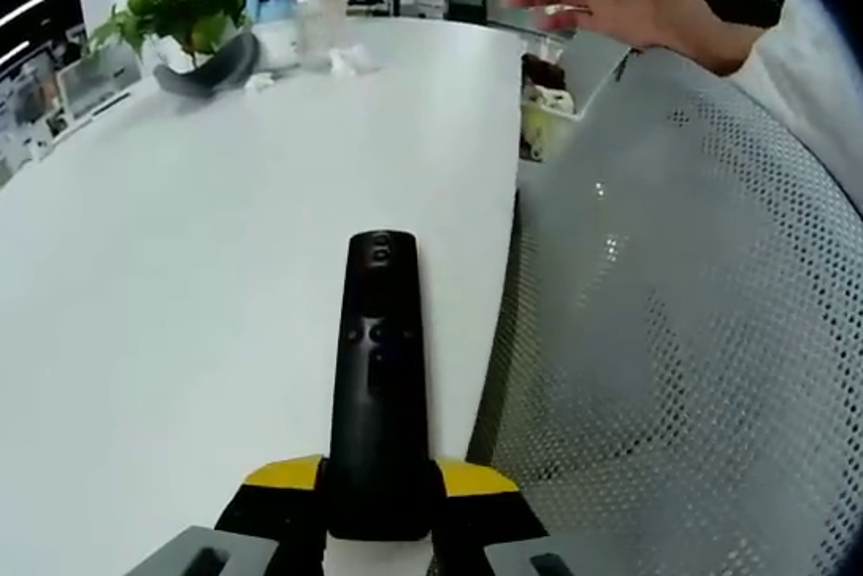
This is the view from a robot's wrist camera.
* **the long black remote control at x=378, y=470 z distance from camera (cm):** 9.7
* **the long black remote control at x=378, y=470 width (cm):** 3.3
